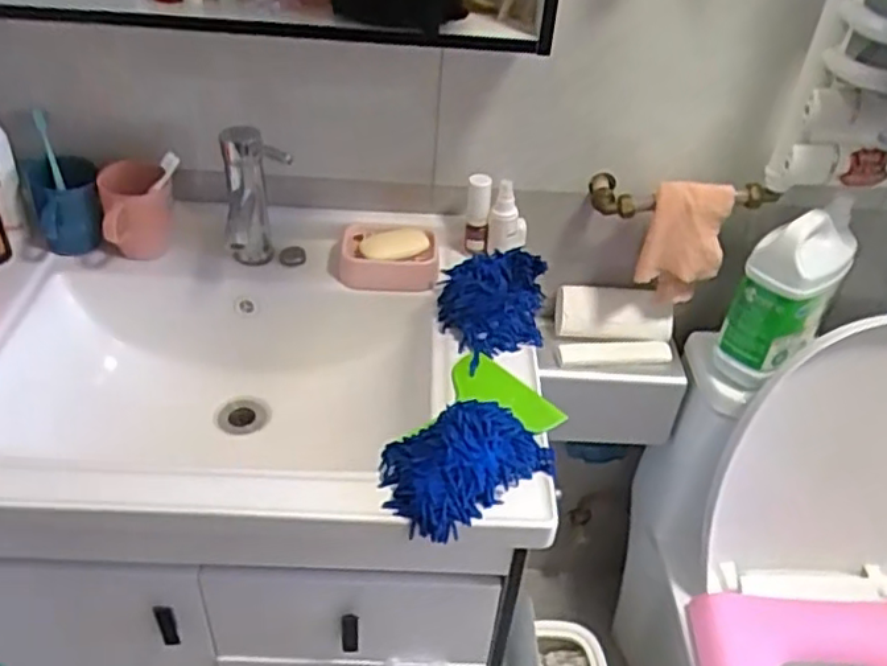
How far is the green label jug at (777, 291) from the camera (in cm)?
96.9
